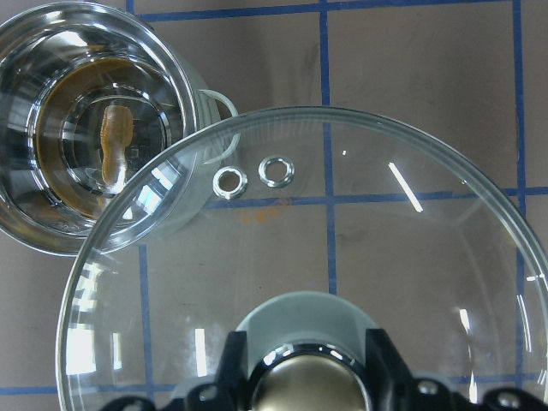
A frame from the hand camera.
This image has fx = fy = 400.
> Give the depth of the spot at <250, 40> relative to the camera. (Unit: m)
0.491
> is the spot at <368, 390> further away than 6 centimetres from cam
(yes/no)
Yes.
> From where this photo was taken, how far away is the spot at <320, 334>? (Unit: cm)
15.0
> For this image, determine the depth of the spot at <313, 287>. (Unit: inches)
19.2
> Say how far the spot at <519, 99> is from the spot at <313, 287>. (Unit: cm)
34.2
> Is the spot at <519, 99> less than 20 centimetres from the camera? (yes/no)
No.
